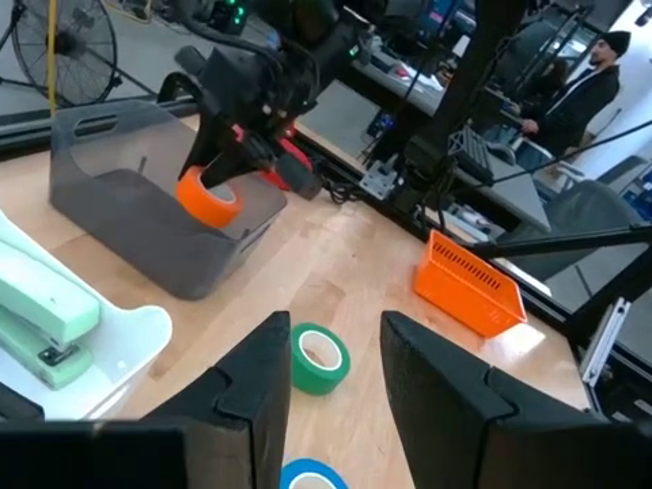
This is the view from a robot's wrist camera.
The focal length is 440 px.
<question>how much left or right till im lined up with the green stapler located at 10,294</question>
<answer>left by 0.18 meters</answer>
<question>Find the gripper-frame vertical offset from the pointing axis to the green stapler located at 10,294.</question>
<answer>down by 0.06 meters</answer>
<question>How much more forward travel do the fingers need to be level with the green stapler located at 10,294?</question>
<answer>0.14 meters</answer>
